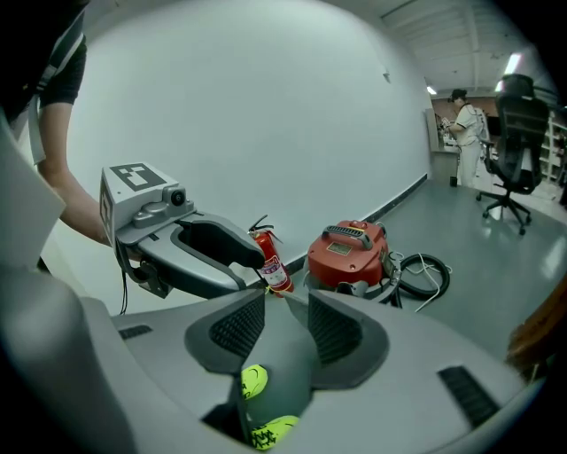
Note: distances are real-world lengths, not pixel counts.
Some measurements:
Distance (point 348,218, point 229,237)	95.4 centimeters
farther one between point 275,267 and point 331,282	Point 275,267
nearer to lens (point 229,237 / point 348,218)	Point 229,237
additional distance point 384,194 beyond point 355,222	59.4 centimeters
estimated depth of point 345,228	34.9 centimeters
